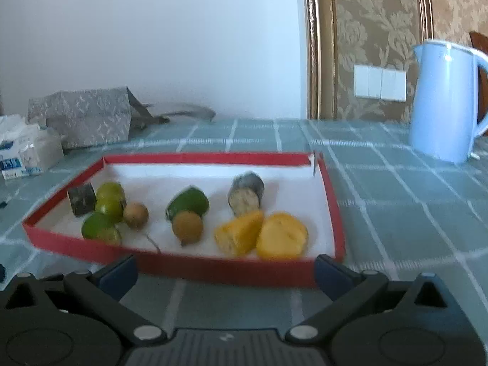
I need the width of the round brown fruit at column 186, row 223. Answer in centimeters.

approximately 2.9 cm

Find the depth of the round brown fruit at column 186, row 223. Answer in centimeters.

approximately 24.4 cm

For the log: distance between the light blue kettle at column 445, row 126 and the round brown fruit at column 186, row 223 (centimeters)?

approximately 49.5 cm

